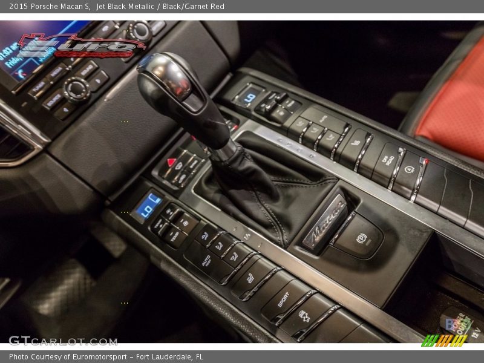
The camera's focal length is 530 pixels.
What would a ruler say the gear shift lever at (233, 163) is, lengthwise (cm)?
approx. 19.0 cm

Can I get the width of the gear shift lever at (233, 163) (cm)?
approx. 6.7 cm

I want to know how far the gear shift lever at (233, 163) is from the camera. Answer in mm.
approx. 433 mm

